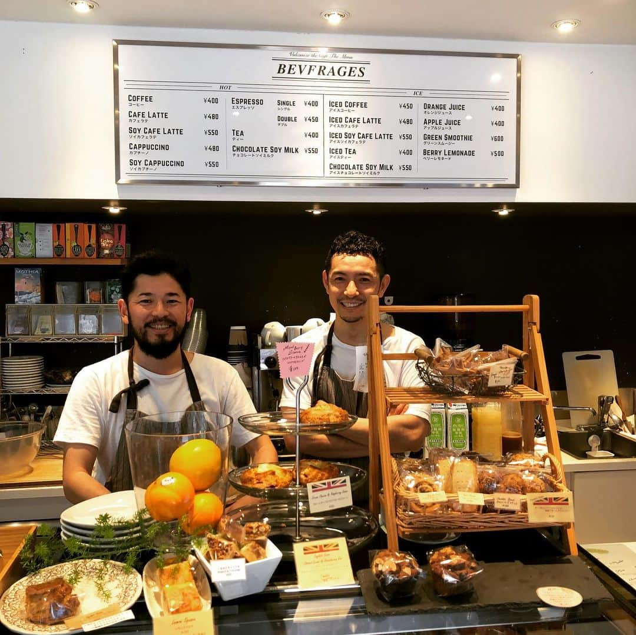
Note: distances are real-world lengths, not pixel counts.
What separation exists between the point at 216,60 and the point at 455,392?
194 cm

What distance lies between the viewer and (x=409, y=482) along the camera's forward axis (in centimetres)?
132

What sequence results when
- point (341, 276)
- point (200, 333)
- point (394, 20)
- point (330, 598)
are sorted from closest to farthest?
point (330, 598)
point (341, 276)
point (394, 20)
point (200, 333)

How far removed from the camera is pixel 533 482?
1310 mm

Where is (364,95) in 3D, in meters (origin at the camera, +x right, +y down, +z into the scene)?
(0.21, -1.00, 2.69)

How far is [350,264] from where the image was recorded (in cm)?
211

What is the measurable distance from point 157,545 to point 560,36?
2.70 meters

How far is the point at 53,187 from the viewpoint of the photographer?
2.58 m

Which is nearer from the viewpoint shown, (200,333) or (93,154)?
(93,154)

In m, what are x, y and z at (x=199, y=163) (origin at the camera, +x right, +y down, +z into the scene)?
(-0.52, -0.68, 2.63)

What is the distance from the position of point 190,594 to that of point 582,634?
0.72 metres

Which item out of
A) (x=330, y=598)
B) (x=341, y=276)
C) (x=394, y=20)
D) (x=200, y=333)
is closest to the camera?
(x=330, y=598)

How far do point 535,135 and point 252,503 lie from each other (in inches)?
85.9

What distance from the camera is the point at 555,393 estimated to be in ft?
11.3

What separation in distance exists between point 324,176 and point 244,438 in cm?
125

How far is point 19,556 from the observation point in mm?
1239

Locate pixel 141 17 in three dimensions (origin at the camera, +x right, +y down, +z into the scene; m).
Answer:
(-0.74, -1.25, 2.49)

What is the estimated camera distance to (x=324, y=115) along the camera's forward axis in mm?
2672

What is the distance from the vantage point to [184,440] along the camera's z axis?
4.13 ft

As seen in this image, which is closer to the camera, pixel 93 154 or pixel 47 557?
pixel 47 557

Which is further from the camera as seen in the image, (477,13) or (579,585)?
(477,13)

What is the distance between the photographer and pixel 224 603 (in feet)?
3.72

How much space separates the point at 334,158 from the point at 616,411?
2.10 metres
